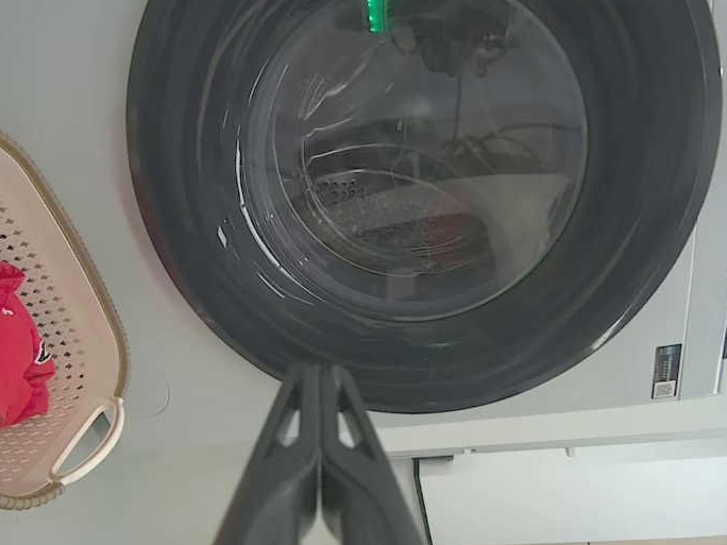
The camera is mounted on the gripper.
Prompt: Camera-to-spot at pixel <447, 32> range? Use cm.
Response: 44.5

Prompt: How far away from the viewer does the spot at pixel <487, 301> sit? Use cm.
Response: 49.3

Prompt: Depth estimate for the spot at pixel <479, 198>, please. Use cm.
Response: 49.9

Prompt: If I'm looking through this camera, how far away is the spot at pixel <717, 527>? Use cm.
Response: 300.9

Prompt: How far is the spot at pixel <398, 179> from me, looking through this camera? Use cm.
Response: 50.9

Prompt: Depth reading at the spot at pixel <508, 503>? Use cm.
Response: 320.3

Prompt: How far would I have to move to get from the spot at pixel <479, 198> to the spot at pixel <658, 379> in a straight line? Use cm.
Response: 23.3

